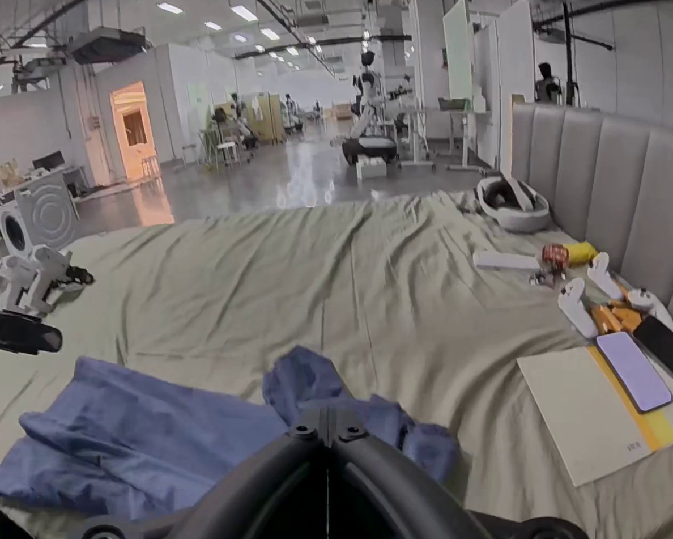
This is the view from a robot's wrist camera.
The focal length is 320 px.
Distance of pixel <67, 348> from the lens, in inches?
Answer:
20.1
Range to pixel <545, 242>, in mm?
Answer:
711
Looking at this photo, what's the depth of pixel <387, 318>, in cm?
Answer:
53.9
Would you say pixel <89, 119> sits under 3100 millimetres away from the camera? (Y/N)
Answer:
N
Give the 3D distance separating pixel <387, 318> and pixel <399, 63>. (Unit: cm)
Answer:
734.5
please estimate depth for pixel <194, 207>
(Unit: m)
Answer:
3.530
